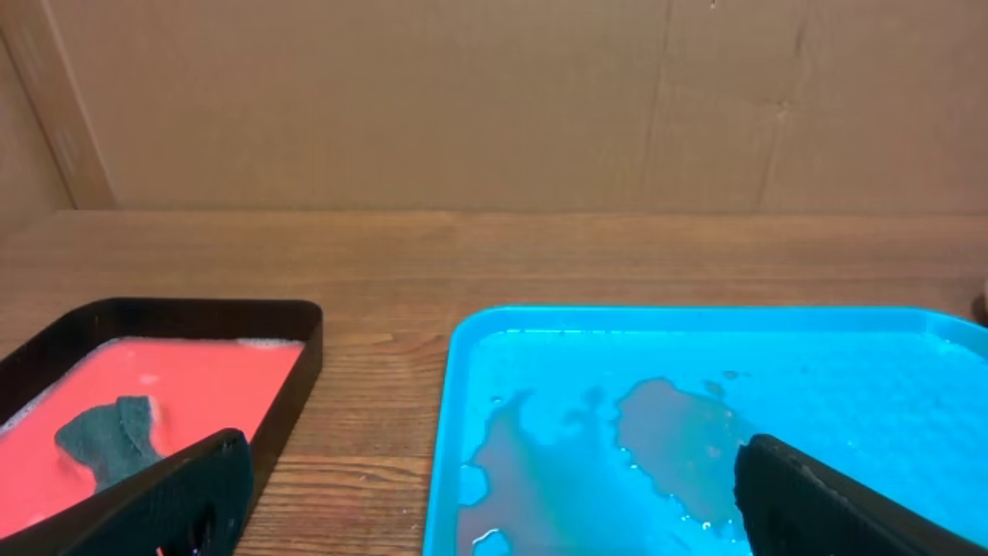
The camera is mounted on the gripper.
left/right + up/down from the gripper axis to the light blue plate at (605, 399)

7.4 cm right and 14.7 cm down

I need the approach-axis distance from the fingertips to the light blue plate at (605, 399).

19.5 cm

